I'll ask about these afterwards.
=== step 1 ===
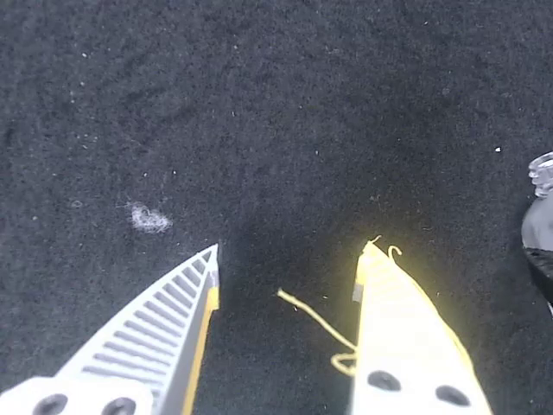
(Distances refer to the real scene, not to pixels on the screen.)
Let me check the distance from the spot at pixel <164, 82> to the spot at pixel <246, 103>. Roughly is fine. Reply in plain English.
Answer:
I get 0.03 m.
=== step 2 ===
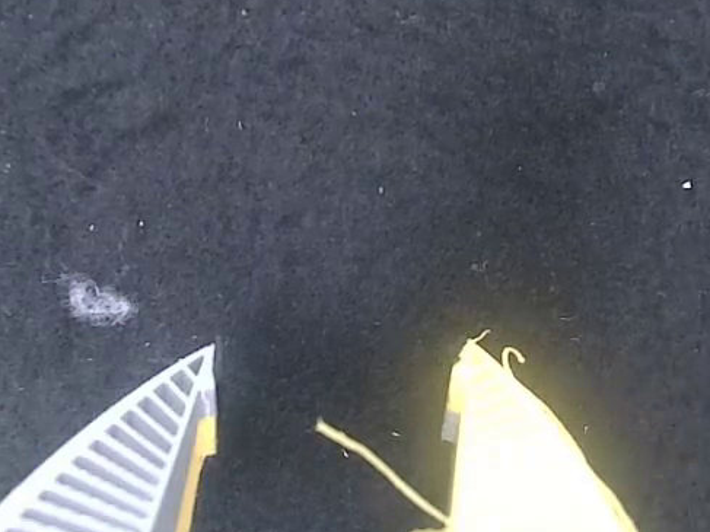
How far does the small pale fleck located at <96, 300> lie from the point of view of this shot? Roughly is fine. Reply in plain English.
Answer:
About 0.14 m from the camera.
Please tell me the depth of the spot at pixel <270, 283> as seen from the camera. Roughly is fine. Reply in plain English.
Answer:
Depth: 0.15 m.
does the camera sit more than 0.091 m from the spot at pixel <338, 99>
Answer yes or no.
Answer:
Yes
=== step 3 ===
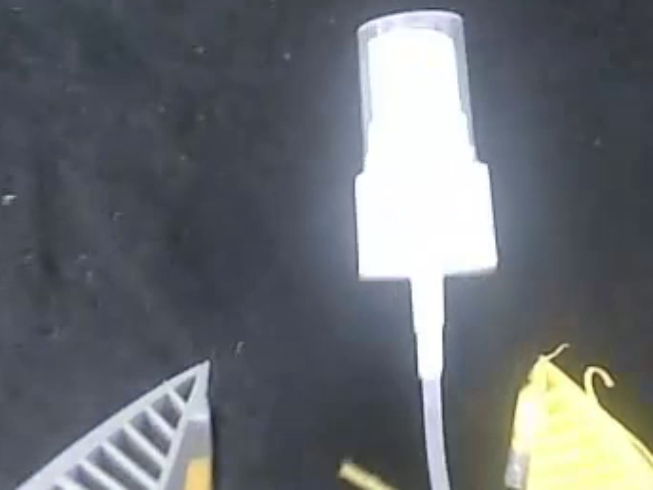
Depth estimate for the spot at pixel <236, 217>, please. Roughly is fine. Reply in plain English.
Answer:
Its depth is about 0.16 m.
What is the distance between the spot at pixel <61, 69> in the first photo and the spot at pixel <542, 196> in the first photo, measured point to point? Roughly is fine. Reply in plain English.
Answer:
Approximately 0.19 m.
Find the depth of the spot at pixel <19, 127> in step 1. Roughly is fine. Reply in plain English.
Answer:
The depth is 0.14 m.
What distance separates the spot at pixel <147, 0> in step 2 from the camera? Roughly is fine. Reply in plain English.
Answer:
Estimated at 0.14 m.
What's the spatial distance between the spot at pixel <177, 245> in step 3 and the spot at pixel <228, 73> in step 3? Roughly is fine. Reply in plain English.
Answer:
They're about 0.03 m apart.
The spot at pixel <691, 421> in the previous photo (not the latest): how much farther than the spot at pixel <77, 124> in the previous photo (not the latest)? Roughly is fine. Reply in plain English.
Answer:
About 0.03 m further away.
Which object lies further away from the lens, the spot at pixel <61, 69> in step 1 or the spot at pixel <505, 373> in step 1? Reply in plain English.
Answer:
The spot at pixel <505, 373> in step 1, it's more distant.
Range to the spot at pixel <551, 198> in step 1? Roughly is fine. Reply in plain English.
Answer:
0.16 m, roughly.
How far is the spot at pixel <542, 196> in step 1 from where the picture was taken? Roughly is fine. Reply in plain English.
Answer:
0.17 m or so.
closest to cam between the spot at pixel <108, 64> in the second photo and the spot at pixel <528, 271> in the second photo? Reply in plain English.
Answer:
The nearer one is the spot at pixel <108, 64> in the second photo.
